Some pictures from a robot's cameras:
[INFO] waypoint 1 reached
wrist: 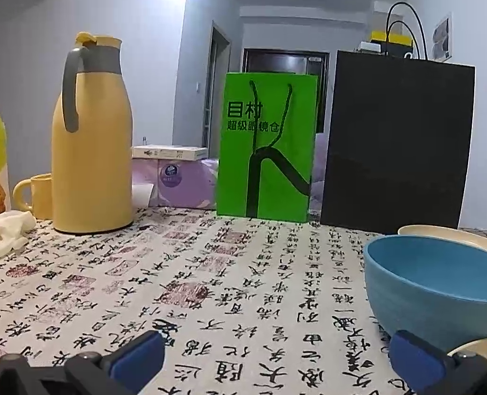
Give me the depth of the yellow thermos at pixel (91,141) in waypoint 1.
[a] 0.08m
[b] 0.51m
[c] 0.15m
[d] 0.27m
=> b
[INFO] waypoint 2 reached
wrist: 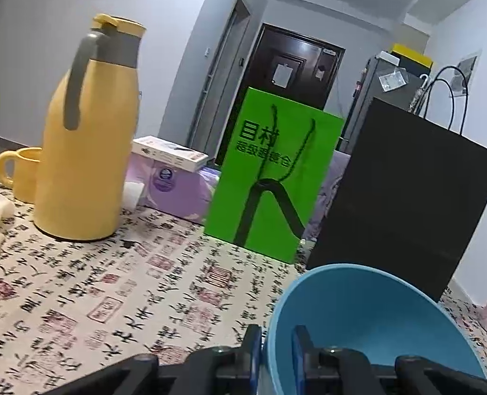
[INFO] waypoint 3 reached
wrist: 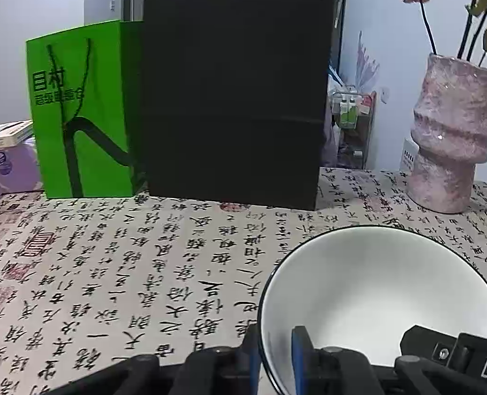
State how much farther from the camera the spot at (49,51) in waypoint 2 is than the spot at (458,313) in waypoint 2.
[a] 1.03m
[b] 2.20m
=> b
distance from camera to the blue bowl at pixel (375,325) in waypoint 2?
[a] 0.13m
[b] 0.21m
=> b
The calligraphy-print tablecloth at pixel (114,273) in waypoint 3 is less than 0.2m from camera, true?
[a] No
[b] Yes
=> a
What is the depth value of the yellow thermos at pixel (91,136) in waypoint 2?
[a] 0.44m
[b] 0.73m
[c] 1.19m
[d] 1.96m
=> a
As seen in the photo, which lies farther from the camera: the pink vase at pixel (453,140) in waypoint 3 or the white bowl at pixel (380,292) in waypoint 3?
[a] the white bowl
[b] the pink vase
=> b
